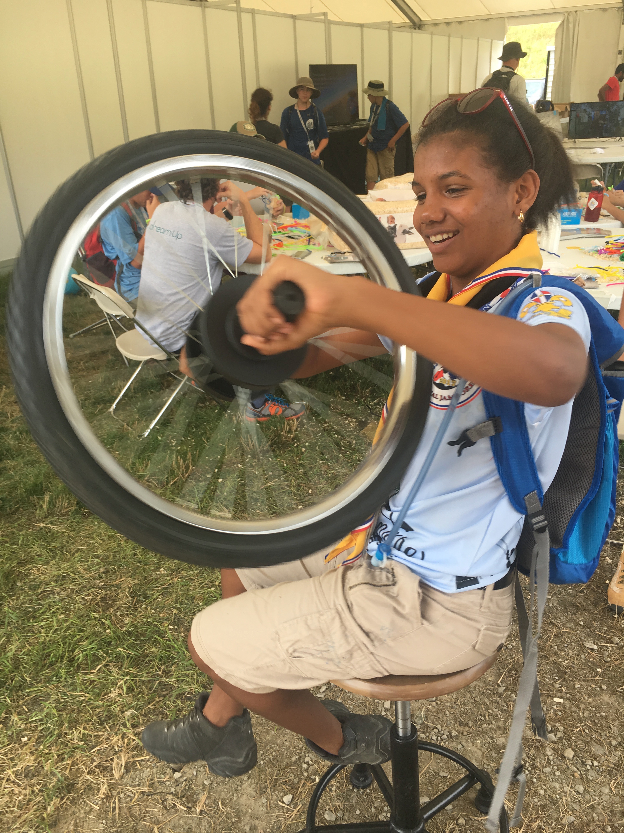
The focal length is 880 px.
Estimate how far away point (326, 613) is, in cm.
147.9
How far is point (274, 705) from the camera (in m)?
1.564
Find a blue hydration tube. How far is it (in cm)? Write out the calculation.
Position in the image: (418, 479)
Edges: (377, 565), (465, 381)
Size in pixels = sqrt((465 - 377)^2 + (565 - 381)^2) = 204 px
Physical size: about 34.2 cm
Distance = focal length * physical size / size in pixels = 880 * 34.2 / 204 = 147.5 cm
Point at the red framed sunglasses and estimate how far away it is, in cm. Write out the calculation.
Position in the image: (478, 107)
Edges: (446, 98), (526, 134)
Size in pixels = sqrt((526 - 446)^2 + (134 - 98)^2) = 88 px
Physical size: about 15.0 cm
Distance = focal length * physical size / size in pixels = 880 * 15.0 / 88 = 150.0 cm
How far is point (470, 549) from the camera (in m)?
1.465
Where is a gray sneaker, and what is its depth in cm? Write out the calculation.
Position in the image: (204, 741)
Edges: (142, 733), (257, 749)
Size in pixels = sqrt((257 - 142)^2 + (749 - 733)^2) = 116 px
Physical size: about 23.0 cm
Distance = focal length * physical size / size in pixels = 880 * 23.0 / 116 = 174.5 cm
